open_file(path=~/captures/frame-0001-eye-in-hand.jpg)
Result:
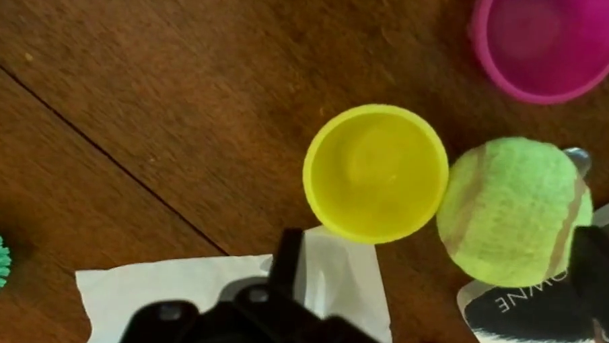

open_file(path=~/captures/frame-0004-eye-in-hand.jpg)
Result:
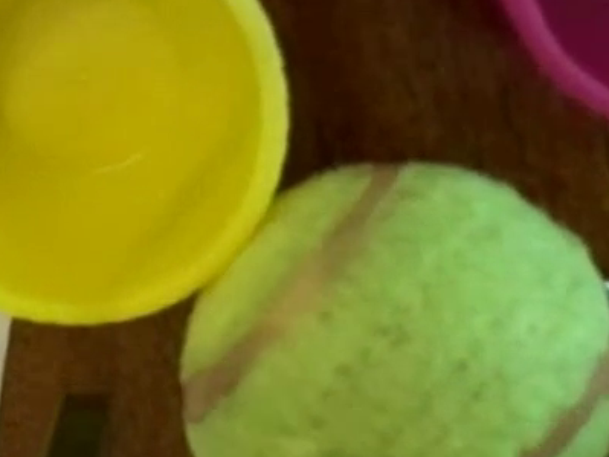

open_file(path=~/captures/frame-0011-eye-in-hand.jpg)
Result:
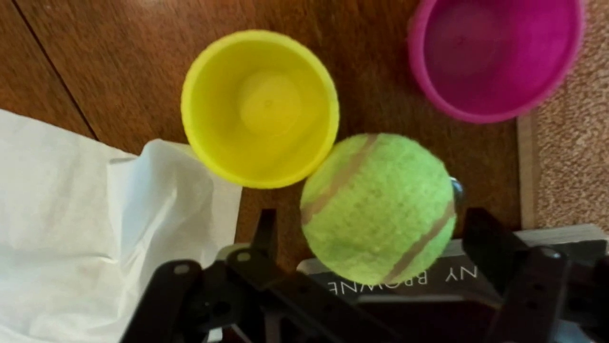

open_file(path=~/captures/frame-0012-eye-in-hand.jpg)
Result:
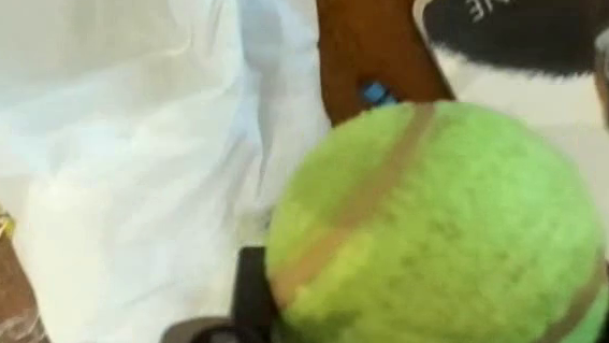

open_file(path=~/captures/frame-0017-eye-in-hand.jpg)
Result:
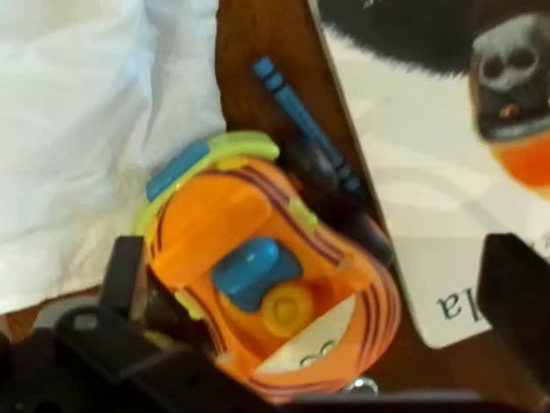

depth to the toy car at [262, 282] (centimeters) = 24.4
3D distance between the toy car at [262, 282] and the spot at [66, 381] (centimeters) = 13.8
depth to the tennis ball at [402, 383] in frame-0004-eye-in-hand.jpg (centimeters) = 13.9
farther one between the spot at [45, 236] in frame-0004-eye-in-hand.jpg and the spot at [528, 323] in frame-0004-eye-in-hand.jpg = spot at [45, 236] in frame-0004-eye-in-hand.jpg
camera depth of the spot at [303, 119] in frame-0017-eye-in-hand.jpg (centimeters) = 26.9
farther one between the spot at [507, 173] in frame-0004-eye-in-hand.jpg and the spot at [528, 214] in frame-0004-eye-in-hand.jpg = spot at [507, 173] in frame-0004-eye-in-hand.jpg
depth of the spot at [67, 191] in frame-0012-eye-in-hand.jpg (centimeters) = 25.7
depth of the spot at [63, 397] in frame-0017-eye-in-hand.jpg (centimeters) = 11.1
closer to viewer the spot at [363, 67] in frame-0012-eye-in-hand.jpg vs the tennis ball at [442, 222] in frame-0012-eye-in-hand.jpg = tennis ball at [442, 222] in frame-0012-eye-in-hand.jpg
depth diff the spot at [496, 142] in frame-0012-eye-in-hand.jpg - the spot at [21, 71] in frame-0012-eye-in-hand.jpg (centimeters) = -13.9
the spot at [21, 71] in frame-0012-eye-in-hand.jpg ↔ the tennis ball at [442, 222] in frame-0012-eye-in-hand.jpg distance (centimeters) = 19.5
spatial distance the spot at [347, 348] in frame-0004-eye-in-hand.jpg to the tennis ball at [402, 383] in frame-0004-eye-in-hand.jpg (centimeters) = 0.8
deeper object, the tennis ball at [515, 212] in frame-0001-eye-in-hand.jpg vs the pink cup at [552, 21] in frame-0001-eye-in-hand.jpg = pink cup
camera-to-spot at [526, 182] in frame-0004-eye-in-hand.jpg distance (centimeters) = 19.4
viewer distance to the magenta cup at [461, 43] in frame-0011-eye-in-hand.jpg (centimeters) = 15.2
